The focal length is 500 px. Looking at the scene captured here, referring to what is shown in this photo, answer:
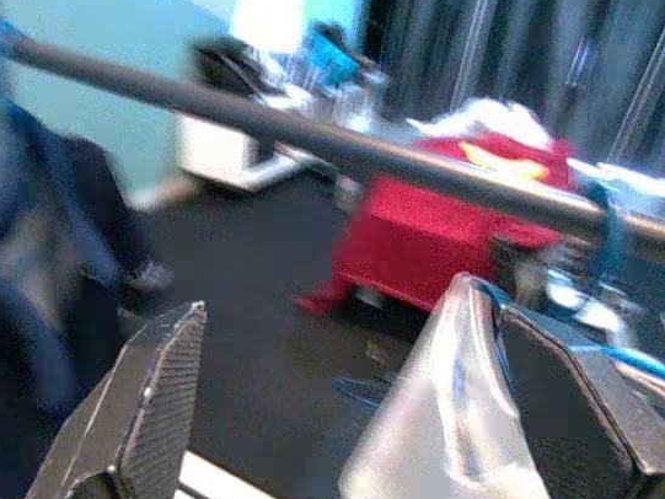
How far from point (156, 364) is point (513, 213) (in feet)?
0.581

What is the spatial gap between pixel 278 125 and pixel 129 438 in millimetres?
203

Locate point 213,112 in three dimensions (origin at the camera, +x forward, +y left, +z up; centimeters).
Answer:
(26.3, 6.4, 7.3)

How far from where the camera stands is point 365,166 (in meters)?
0.243

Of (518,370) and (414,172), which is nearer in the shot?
(518,370)

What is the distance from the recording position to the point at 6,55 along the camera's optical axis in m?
0.297

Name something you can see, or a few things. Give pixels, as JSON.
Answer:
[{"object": "white garment", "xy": [460, 456]}]

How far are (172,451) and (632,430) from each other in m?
0.071

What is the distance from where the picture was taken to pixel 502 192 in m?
0.215

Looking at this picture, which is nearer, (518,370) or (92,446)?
(92,446)

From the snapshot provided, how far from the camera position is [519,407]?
0.328 ft

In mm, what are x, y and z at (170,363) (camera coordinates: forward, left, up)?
(85, 28, -20)

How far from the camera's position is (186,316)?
0.329ft

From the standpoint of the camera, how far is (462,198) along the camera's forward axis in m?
0.227

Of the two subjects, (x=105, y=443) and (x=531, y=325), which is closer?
(x=105, y=443)

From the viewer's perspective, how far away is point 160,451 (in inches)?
3.00

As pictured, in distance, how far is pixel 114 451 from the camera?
67 millimetres
